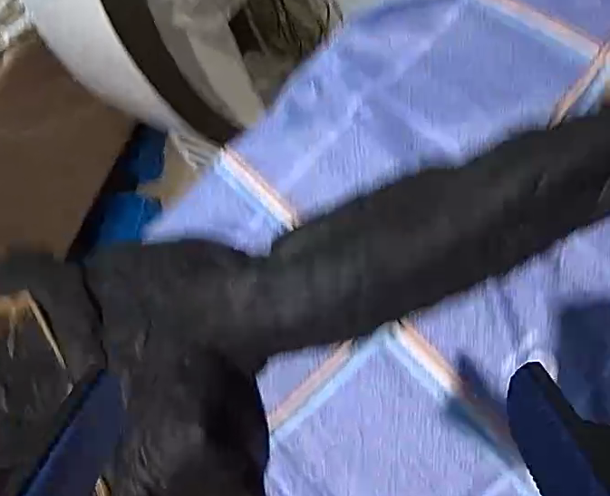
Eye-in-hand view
Which has the larger distance to the camera, the spot at pixel (421, 121) or the spot at pixel (390, 474)? Tell me briefly.
=> It's the spot at pixel (421, 121).
Which is the more distant of the spot at pixel (554, 312) and the spot at pixel (15, 218)? Tell me briefly.
=> I think the spot at pixel (15, 218).
The spot at pixel (601, 72) or the spot at pixel (6, 123): which one is nearer the camera? Tell me briefly.
=> The spot at pixel (601, 72) is in front.
the depth at the spot at pixel (380, 421)? Use centimetres. Tell me briefly.
=> Estimated at 45.5 cm.
How far is it from the spot at pixel (15, 218) over to the spot at pixel (390, 474)? Use centimetres. Tell me briefly.
=> Straight line: 120.3 cm.
Using depth, how far is the spot at pixel (421, 121) from the spot at pixel (601, 72)? Use centimetres. Tell me briefly.
=> My estimate is 19.2 cm.
Find the distance between the spot at pixel (554, 312) and the spot at pixel (6, 123). Use centimetres. Tell me briefly.
=> approx 125.8 cm
